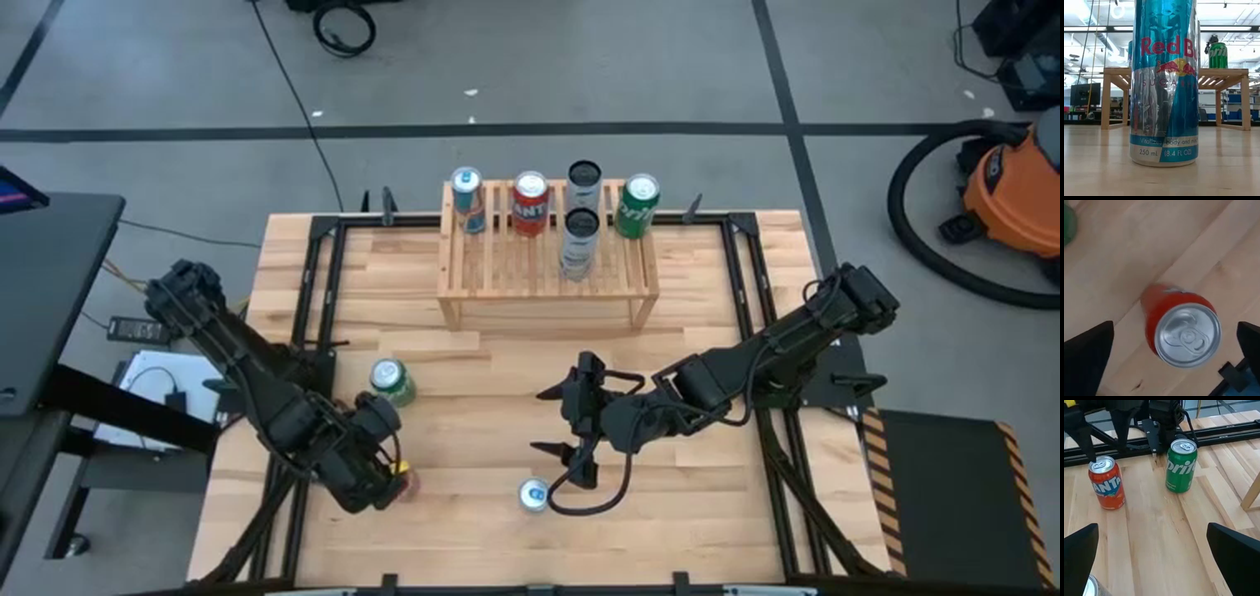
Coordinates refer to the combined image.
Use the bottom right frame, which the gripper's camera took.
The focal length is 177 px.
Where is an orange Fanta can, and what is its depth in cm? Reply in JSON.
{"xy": [1107, 482], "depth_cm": 36.2}
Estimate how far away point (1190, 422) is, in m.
0.548
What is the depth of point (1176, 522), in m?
0.400
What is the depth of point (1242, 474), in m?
0.480
